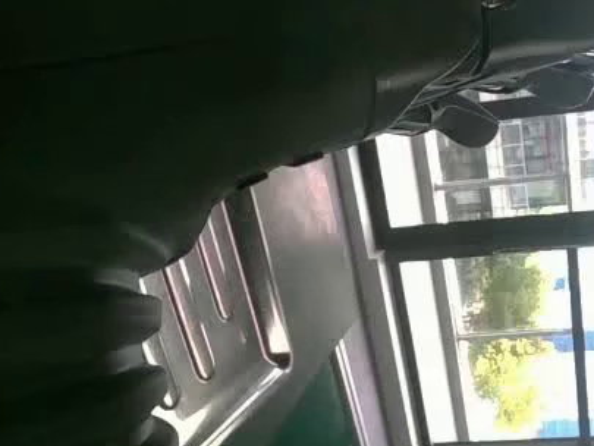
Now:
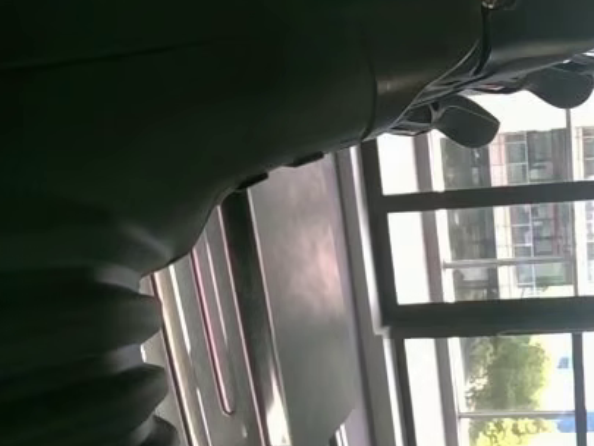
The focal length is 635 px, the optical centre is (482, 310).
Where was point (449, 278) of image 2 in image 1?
[441, 200]
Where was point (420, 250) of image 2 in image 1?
[410, 171]
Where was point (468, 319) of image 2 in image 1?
[462, 239]
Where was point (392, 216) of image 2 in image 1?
[380, 138]
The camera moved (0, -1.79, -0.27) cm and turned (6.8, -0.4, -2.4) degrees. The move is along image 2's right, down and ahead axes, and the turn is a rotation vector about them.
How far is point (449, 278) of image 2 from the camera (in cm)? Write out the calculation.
In image 1: (441, 200)
Lens distortion: small
Without the rotation = (441, 200) rotated by (-6.8, 0.4, 2.4) degrees = (449, 275)
Disparity in y = 275 − 278 = -3 px, too small to triangulate
Depth ≈ 306.7 cm
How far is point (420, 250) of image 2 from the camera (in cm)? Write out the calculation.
In image 1: (410, 171)
Lens distortion: small
Without the rotation = (410, 171) rotated by (-6.8, 0.4, 2.4) degrees = (420, 246)
Disparity in y = 246 − 250 = -4 px, too small to triangulate
Depth ≈ 304.3 cm
